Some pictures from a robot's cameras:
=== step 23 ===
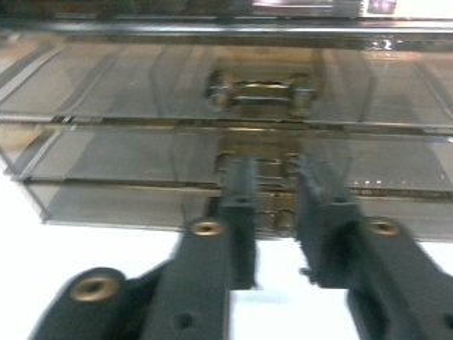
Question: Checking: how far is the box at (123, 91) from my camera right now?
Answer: 4.3 inches

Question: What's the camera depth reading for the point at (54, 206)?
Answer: 6.3 inches

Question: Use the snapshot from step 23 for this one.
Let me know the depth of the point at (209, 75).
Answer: 3.9 inches

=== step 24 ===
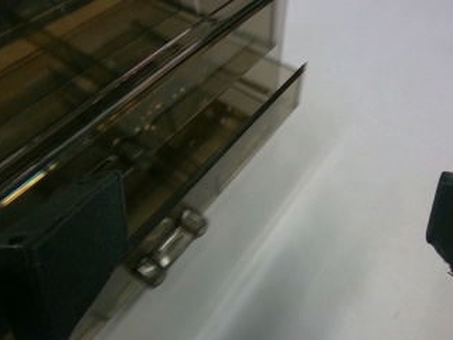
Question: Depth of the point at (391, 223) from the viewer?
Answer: 7.1 inches

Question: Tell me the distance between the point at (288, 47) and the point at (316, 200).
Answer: 6.2 inches

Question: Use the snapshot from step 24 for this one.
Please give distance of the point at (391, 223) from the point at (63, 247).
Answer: 6.9 inches

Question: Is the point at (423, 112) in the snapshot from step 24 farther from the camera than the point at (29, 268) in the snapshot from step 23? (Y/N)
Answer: Y

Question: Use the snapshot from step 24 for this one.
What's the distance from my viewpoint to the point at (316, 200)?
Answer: 7.6 inches

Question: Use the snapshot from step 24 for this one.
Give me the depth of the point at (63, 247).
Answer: 2.6 inches

